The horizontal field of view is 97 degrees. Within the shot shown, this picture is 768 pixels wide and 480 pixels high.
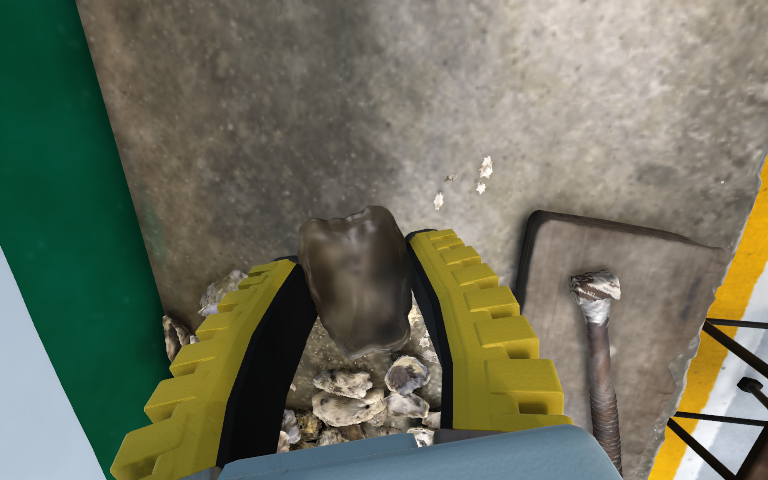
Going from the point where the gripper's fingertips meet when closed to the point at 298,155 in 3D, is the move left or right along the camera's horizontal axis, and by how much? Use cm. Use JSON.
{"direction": "left", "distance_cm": 7.3}

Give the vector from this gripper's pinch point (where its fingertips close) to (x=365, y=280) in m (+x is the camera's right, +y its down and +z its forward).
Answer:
(0.002, 0.001, 0.004)

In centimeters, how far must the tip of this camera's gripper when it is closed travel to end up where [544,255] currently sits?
21.8

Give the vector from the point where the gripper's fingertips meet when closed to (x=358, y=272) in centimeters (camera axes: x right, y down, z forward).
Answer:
(-0.1, -0.3, 0.3)

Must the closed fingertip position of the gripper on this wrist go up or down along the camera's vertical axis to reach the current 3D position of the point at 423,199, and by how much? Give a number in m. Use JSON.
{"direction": "up", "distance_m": 0.056}

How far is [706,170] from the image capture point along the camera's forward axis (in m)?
0.294

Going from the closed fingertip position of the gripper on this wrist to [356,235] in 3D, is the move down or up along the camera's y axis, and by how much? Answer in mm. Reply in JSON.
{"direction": "up", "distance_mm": 18}

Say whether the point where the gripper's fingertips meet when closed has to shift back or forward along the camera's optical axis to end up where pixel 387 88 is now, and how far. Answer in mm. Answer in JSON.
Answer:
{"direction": "forward", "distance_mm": 162}

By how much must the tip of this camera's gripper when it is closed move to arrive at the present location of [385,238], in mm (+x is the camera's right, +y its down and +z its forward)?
(11, -17, -7)

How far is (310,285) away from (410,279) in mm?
40

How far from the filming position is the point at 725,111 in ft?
0.908

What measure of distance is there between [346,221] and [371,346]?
0.055 m

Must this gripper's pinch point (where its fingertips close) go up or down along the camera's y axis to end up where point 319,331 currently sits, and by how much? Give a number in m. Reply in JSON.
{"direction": "down", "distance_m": 0.092}

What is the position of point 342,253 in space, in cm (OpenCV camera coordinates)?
(-1.7, 0.5, 13.6)

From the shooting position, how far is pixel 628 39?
0.877 feet

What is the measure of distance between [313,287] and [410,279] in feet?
0.129

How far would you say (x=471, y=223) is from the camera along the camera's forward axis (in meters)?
0.336

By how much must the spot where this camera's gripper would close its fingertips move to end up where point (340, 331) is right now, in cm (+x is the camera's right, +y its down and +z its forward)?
(-0.8, 2.3, 0.6)

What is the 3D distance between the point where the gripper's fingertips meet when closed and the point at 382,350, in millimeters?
33

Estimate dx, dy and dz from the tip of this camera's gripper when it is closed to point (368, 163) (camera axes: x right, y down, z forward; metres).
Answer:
(-0.005, -0.089, 0.188)
